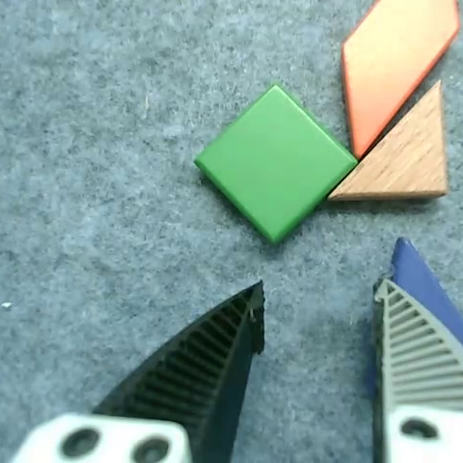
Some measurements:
- If a bug swapped left and right in a detector, which object would it wrongly call the left one, the tan triangle at <404, 166> or the green square?
- the tan triangle
- From the viewpoint of someone looking out from the camera, is the orange parallelogram on their right or left?
- right
- If someone named the wrong side of the green square for the dark blue triangle at <413, 275> from the camera's view, which side would a correction say: left or right?
- right
